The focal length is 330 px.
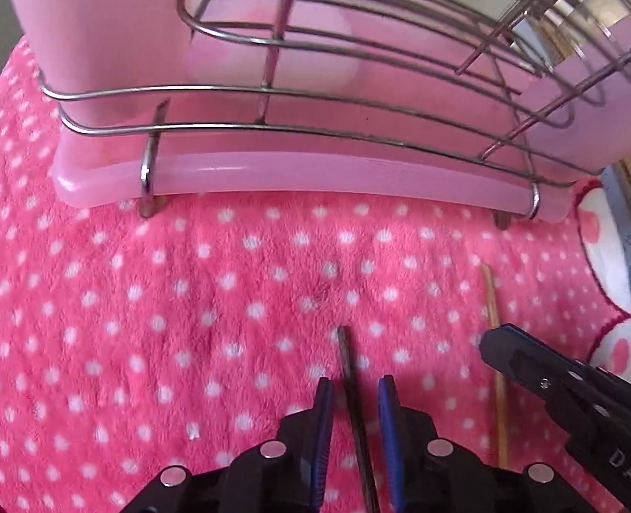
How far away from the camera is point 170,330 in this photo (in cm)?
11.9

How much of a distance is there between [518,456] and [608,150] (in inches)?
6.82

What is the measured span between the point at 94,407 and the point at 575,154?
245 mm

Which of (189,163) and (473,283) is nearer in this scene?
(189,163)

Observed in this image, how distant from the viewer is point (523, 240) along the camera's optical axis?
7.00 inches

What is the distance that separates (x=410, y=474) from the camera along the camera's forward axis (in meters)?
0.064

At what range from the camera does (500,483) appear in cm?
5.7

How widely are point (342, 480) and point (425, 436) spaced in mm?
60

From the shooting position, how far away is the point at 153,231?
0.130 meters

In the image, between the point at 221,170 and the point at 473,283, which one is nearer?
the point at 221,170

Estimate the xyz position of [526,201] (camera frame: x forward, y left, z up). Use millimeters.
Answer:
(143, -106, 32)

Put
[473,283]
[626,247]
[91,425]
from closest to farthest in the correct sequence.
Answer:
[91,425] → [473,283] → [626,247]

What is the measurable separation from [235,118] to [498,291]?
15.3 cm

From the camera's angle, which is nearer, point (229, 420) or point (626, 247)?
point (229, 420)

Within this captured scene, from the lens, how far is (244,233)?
137 mm

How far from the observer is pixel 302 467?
69 mm

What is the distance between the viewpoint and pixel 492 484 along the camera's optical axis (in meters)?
0.052

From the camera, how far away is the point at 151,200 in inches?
5.24

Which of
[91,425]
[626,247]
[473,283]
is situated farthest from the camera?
[626,247]

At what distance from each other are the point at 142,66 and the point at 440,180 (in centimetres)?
12.4

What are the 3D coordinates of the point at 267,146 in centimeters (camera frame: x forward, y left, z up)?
(11.5, 1.8, 4.0)

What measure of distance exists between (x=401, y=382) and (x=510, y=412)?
0.241 ft

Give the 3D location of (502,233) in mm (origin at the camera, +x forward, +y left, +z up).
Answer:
(175, -111, 17)
